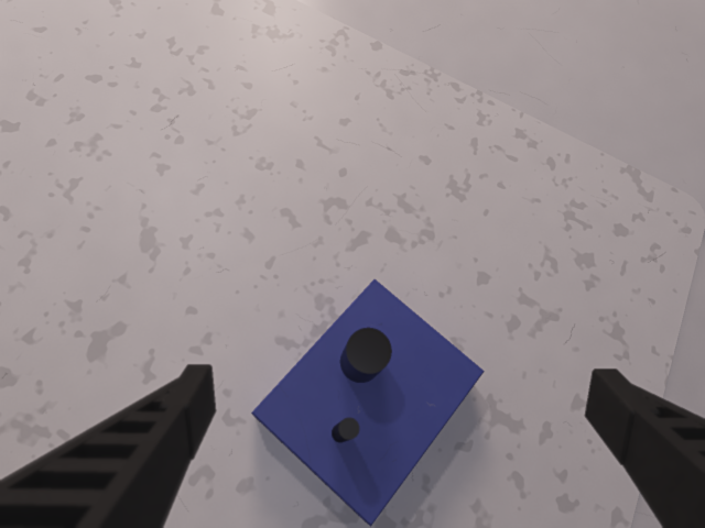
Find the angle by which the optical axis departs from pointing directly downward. 23 degrees.
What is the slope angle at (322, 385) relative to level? 0 degrees.
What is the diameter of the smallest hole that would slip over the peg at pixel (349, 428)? 0.2 inches.
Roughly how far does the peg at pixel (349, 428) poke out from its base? 1.0 inches.
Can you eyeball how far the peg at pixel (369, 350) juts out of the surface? 0.8 inches.
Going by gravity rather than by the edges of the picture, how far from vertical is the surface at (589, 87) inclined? 90 degrees.
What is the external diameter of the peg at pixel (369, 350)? 0.6 inches.
